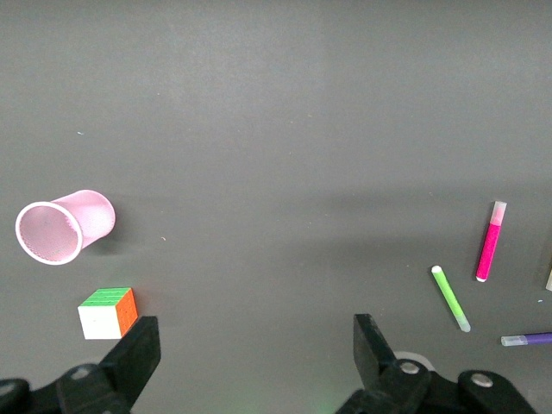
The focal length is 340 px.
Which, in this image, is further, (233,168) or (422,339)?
(422,339)

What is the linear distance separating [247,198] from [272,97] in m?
0.15

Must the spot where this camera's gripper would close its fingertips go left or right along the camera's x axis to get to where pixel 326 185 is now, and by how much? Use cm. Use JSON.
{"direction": "right", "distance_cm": 8.3}

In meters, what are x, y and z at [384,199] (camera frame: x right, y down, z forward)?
(0.161, -0.017, 0.510)

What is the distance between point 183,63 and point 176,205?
0.21 m

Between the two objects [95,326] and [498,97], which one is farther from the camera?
[95,326]

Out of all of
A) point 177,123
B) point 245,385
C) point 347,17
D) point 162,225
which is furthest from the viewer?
point 245,385

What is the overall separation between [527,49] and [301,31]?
30.4cm

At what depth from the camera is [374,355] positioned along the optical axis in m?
0.12

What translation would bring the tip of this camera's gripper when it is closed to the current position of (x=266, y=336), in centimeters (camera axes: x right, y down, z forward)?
(-1.2, 16.0, 42.3)

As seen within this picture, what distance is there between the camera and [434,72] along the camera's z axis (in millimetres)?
458

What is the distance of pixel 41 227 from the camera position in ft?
1.51

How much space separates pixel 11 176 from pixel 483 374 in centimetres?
65.3

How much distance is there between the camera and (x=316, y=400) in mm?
621

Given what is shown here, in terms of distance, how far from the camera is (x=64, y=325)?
0.60 meters

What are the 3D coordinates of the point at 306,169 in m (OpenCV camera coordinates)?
(0.042, -0.062, 0.503)

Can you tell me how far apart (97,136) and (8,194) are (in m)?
0.18

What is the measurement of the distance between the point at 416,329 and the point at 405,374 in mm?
531

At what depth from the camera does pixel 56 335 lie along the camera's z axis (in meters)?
0.60

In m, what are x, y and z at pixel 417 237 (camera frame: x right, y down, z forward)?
(0.219, 0.042, 0.525)

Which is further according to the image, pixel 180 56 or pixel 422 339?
pixel 422 339

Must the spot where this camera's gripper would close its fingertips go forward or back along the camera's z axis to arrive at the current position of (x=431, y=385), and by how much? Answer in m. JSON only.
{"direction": "back", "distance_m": 0.064}

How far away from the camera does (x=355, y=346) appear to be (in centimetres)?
14.8

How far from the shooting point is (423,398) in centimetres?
9.5

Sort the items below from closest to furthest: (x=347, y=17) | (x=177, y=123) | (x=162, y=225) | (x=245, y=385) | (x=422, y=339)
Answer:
(x=347, y=17), (x=177, y=123), (x=162, y=225), (x=422, y=339), (x=245, y=385)

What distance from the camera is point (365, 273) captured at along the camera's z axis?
1.791 ft

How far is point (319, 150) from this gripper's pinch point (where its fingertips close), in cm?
37.0
